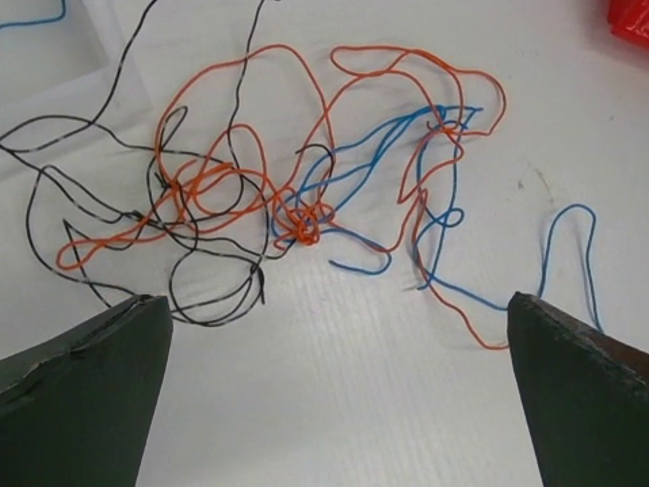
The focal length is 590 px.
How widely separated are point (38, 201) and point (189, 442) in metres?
0.147

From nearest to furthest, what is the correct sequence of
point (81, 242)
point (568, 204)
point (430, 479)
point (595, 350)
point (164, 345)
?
point (595, 350)
point (164, 345)
point (81, 242)
point (430, 479)
point (568, 204)

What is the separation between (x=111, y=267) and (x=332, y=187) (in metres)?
0.127

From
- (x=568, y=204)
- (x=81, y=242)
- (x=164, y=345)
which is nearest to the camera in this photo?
(x=164, y=345)

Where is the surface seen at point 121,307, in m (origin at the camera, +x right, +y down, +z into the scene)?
(-0.045, 0.014, 0.131)

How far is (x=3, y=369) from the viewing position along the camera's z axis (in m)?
0.095

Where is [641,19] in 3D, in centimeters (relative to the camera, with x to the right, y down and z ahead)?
(19.7, -13.9, 35.4)

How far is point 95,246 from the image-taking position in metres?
0.309

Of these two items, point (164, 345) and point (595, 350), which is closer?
point (595, 350)

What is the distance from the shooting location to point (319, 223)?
33.4 centimetres

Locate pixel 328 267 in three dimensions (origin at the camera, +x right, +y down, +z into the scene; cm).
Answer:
(0.2, 1.4, 33.4)

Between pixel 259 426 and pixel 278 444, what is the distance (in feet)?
0.046

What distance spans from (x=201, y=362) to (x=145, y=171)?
0.106 m

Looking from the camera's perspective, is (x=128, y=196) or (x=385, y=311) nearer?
(x=128, y=196)

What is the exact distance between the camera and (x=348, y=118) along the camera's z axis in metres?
0.346

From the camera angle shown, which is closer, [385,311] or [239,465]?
[239,465]

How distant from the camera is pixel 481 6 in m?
0.373

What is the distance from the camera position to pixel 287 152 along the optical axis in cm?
33.6

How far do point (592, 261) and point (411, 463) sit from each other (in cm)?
17.1

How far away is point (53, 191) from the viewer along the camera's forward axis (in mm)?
308

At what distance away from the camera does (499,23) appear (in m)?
0.374

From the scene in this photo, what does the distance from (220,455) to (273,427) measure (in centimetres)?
3.0

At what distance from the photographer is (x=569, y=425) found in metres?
0.107
